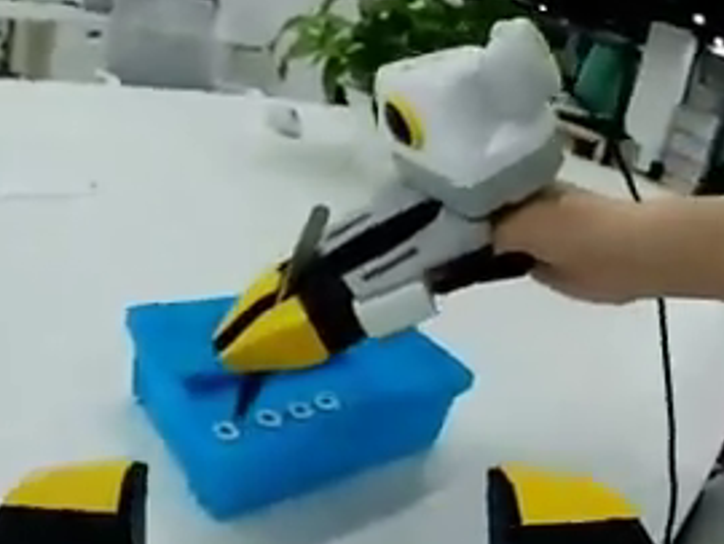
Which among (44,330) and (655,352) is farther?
(655,352)

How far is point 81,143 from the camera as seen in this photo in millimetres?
668

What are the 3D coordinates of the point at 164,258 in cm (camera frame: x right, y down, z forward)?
(-16.7, -0.9, 46.4)

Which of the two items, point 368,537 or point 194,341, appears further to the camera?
point 194,341

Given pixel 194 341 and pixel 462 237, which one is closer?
pixel 462 237

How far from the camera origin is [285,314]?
0.815 ft

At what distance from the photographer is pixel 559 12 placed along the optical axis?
14.973ft

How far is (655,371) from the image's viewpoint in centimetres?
49.8

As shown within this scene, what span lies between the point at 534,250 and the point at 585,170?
1382 millimetres

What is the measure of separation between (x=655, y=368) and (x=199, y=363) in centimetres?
42.2

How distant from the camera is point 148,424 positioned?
0.953ft

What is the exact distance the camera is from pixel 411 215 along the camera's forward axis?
0.279 metres

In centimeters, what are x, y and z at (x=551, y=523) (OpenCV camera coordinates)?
(3.2, 4.4, 8.7)

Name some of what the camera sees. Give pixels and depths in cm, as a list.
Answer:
- container (293,470): 25.8 cm

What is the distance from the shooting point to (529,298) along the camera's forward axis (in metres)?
0.589

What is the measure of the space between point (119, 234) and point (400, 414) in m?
0.320

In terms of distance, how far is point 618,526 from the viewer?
0.083 m

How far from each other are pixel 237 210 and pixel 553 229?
42.6 centimetres
